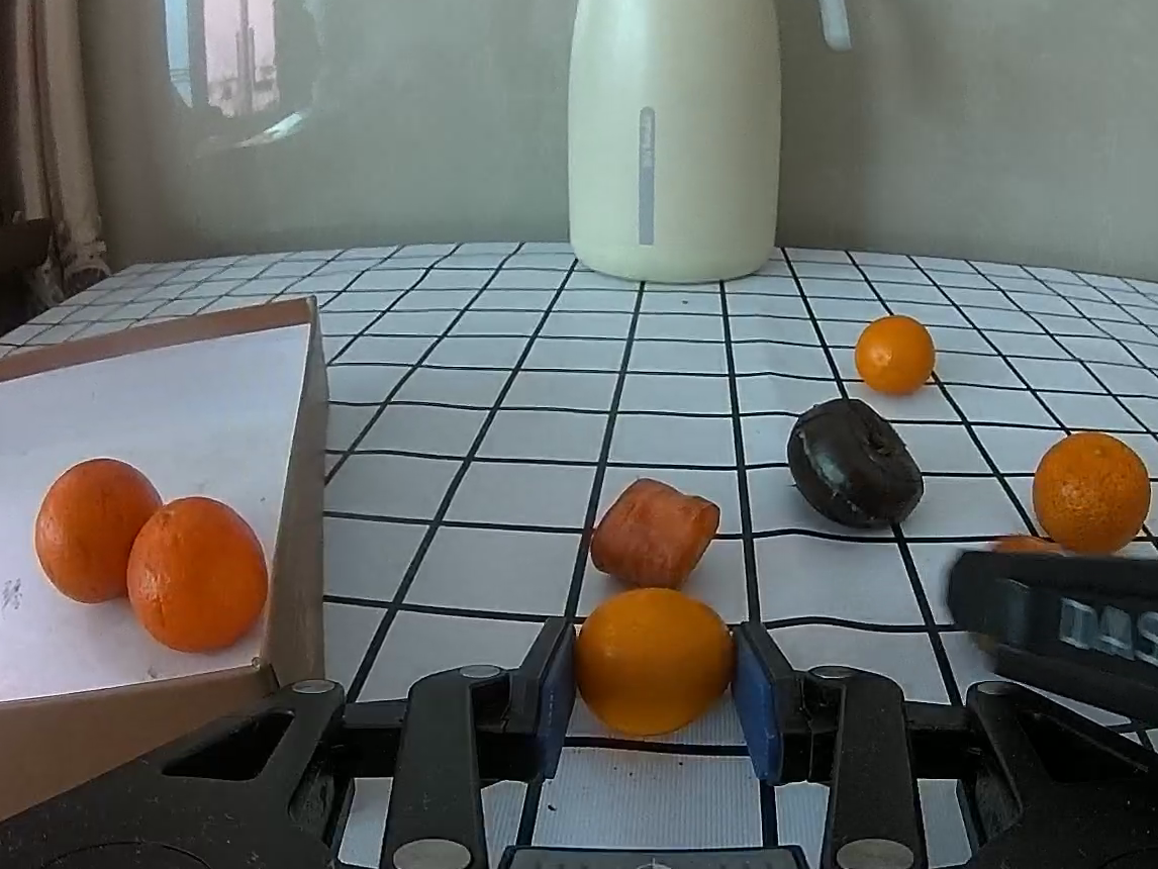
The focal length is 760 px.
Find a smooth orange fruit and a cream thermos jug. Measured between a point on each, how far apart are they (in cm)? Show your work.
Smooth orange fruit: at (652, 652), depth ≈ 13.5 cm
Cream thermos jug: at (674, 45), depth ≈ 38.0 cm
Offset in the image plane ≈ 26.7 cm
Depth offset = 38.0 − 13.5 = 24.5 cm
Total distance = √(offset in the image plane² + depth offset²) = √(26.7² + 24.5²) = 36.2 cm
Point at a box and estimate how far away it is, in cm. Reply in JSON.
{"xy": [163, 392], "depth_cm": 26.3}
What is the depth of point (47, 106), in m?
0.471
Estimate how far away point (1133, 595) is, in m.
0.079
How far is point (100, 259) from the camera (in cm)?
56.7
